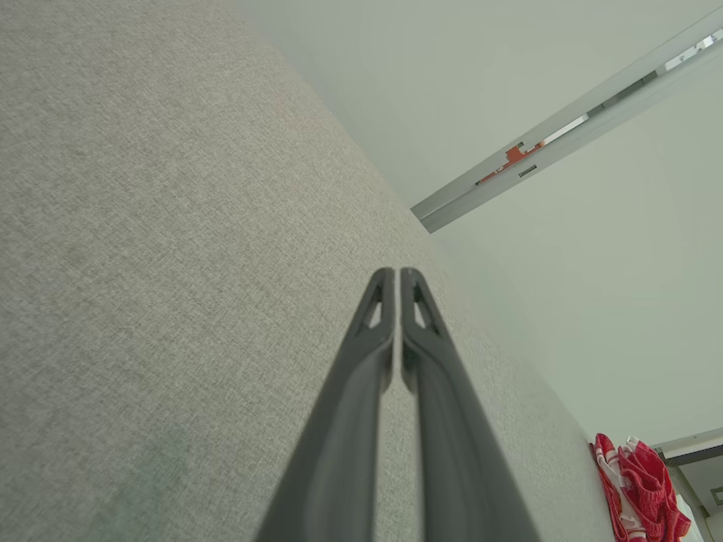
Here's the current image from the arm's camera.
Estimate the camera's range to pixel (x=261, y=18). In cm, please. 64.5 cm.
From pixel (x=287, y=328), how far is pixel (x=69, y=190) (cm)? 12.0 cm.
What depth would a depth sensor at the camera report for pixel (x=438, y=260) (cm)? 43.3 cm.
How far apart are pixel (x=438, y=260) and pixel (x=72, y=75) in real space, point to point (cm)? 35.0 cm.
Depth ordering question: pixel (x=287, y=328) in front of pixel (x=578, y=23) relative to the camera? Yep.
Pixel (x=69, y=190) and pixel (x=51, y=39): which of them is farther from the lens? Pixel (x=51, y=39).
